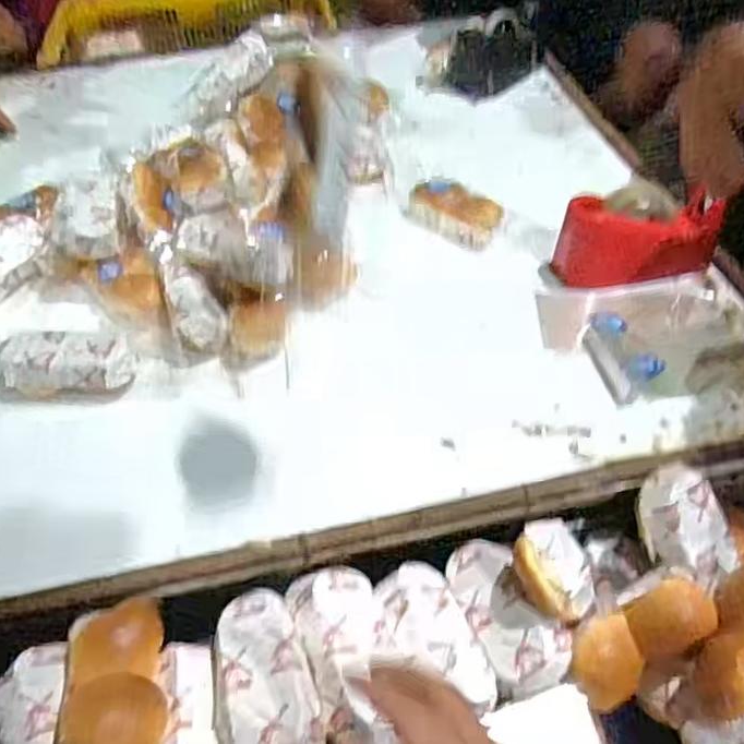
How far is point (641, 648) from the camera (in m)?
0.560
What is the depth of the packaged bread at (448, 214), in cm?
97.4
